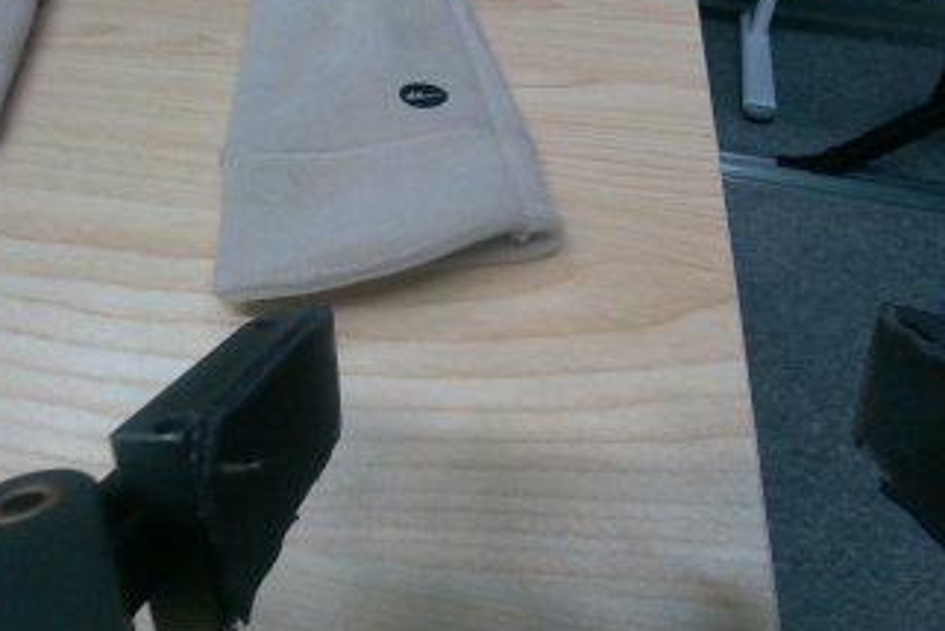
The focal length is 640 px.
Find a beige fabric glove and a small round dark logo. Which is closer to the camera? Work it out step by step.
Beige fabric glove: pixel (380, 165), depth ≈ 17.5 cm
Small round dark logo: pixel (424, 95), depth ≈ 19.8 cm
Compare the depths: 17.5 < 19.8
Closer to the camera: beige fabric glove
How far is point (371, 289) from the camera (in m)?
0.16
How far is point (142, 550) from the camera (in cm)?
6.2
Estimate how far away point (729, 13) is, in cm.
177.9
